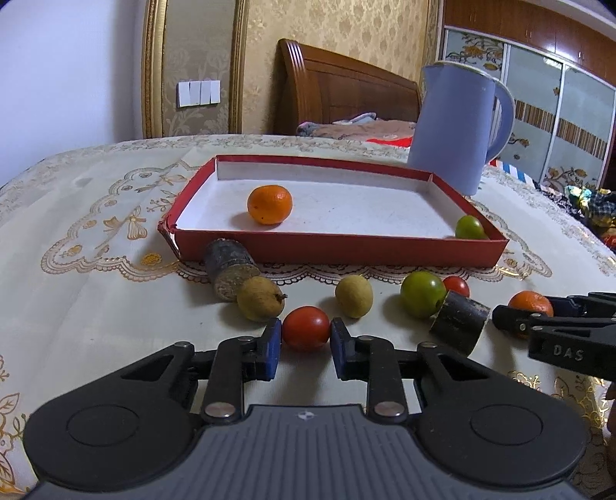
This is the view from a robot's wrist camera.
How much more depth does the spot at (x=488, y=150) have than the spot at (x=218, y=283)? Use cm.
Answer: The spot at (x=488, y=150) is 28.2 cm farther back.
Is the spot at (x=384, y=396) in excess of 14 cm from the lens? (Y/N)
Answer: N
Work out how far the spot at (x=484, y=287) is from the spot at (x=464, y=177). Use cm.
Answer: About 28.8 cm apart.
